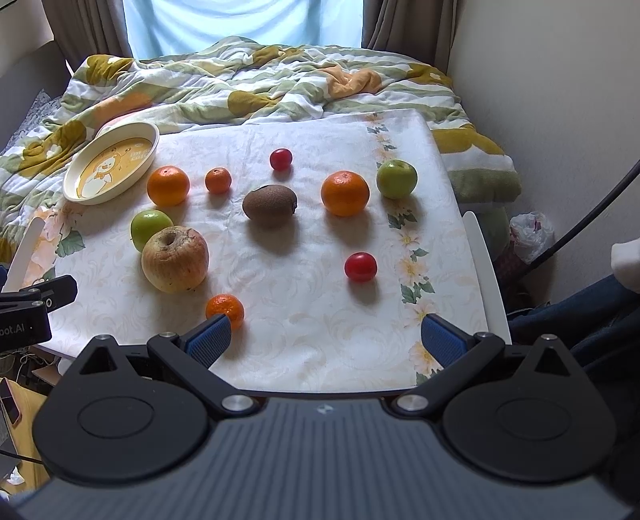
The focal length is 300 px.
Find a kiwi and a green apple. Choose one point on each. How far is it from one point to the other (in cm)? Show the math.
Kiwi: at (272, 205), depth ≈ 31.7 cm
Green apple: at (396, 179), depth ≈ 34.5 cm
Offset in the image plane ≈ 14.7 cm
Depth offset = 34.5 - 31.7 = 2.8 cm
Total distance = √(offset in the image plane² + depth offset²) = √(14.7² + 2.8²) = 15.0 cm
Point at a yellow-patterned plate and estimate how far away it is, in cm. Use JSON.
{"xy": [110, 165], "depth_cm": 40.3}
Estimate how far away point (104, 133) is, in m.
0.41
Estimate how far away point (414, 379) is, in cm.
23.9
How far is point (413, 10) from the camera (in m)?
1.03
